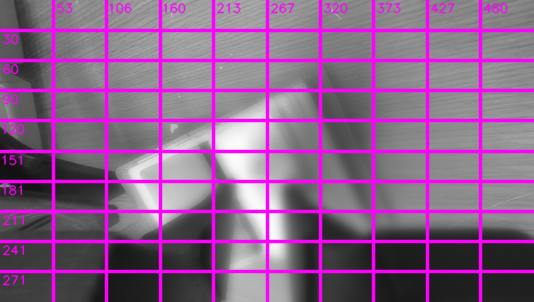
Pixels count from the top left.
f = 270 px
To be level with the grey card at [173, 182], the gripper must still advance 1.9 centimetres.
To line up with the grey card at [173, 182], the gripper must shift left.
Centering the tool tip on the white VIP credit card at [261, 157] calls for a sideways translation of 0.2 centimetres to the right.
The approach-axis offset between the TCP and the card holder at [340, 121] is 2.7 centimetres.
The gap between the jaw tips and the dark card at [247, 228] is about 4.1 centimetres.
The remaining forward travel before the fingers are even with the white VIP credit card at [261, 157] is 1.6 centimetres.
